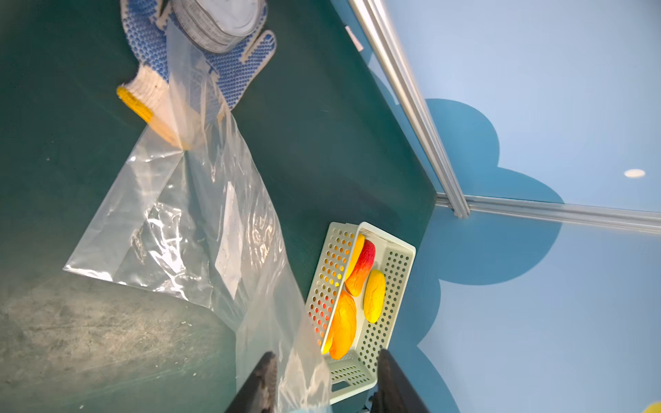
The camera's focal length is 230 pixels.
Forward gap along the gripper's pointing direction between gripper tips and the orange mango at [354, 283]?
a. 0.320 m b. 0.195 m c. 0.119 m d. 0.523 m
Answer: a. 0.320 m
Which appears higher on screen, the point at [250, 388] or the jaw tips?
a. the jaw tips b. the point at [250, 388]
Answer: a. the jaw tips
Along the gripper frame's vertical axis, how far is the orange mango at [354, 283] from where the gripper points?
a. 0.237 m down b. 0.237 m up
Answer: a. 0.237 m down
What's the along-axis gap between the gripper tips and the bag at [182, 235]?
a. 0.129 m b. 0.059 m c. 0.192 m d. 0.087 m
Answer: c. 0.192 m
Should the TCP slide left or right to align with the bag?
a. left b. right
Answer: a. left
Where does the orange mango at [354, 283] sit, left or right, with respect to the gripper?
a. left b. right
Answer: b. right
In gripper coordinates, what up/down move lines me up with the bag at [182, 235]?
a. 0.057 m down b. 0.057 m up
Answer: a. 0.057 m down
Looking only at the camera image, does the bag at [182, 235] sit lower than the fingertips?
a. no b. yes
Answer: a. no
